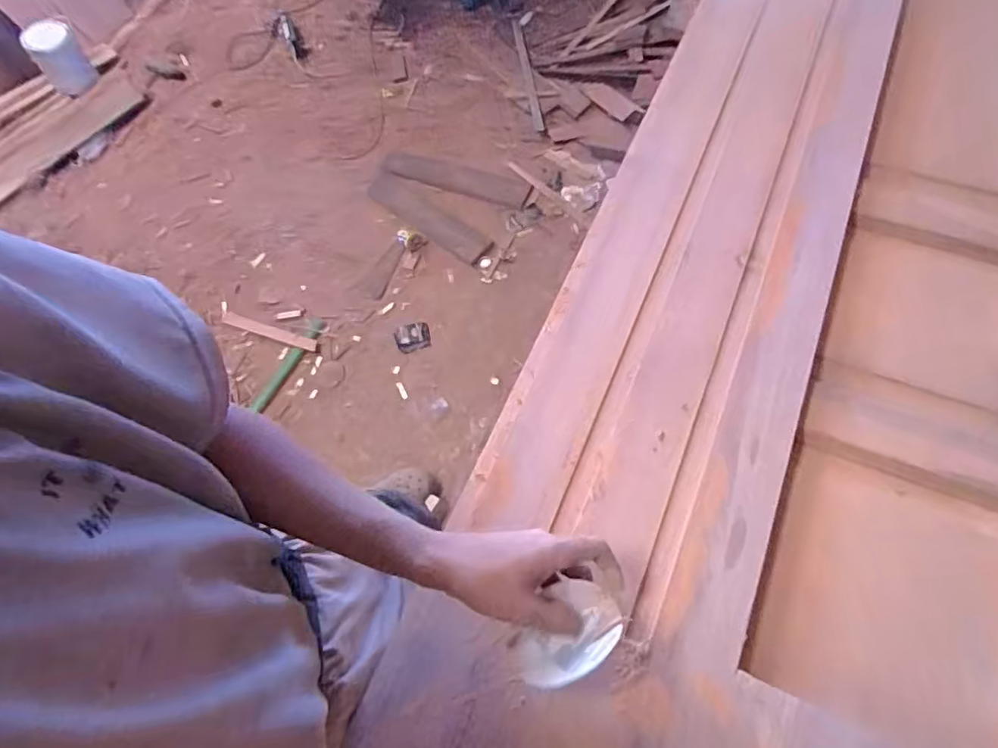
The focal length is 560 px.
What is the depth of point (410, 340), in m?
1.704
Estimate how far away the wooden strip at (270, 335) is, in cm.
177.3
